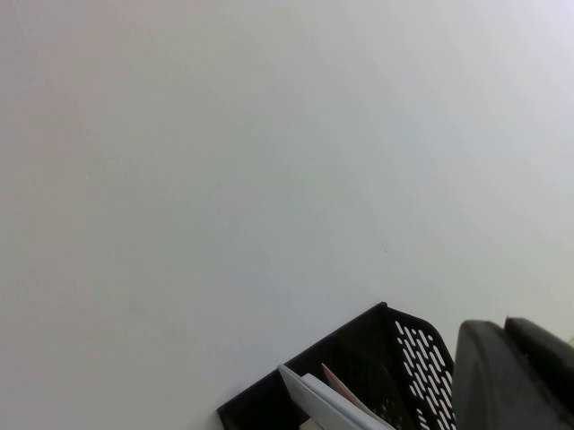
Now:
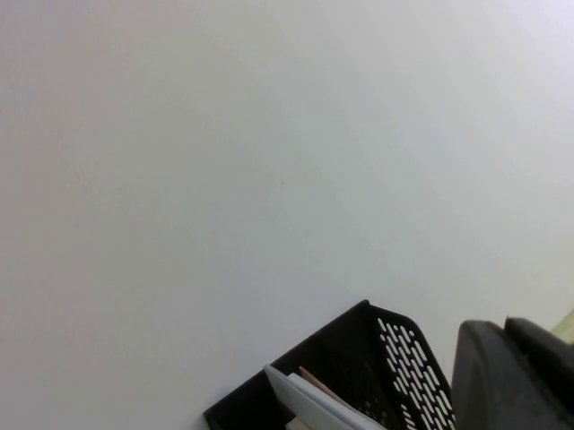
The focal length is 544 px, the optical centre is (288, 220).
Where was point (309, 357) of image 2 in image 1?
[325, 358]
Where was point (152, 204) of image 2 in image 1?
[172, 199]
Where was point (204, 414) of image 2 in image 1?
[217, 410]
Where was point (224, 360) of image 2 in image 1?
[239, 358]
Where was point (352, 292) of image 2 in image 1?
[369, 293]
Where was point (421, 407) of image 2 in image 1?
[438, 412]
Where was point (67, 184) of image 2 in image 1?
[88, 176]
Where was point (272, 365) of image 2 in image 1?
[286, 365]
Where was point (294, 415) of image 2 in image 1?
[308, 416]
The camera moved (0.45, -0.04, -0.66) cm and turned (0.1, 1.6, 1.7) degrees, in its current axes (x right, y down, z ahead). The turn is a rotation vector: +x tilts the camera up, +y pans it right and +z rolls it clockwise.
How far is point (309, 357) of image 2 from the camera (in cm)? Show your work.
In image 1: (325, 358)
Lens distortion: small
Without the rotation = (325, 358) rotated by (-0.1, -1.6, -1.7) degrees = (314, 358)
Disparity in x = 314 - 309 = 5 px, too small to triangulate
Depth by eye: about 65.5 cm
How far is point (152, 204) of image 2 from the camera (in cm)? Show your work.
In image 1: (172, 199)
Lens distortion: small
Without the rotation = (172, 199) rotated by (-0.1, -1.6, -1.7) degrees = (155, 204)
Disparity in x = 155 - 152 = 3 px, too small to triangulate
Depth by eye: about 53.8 cm
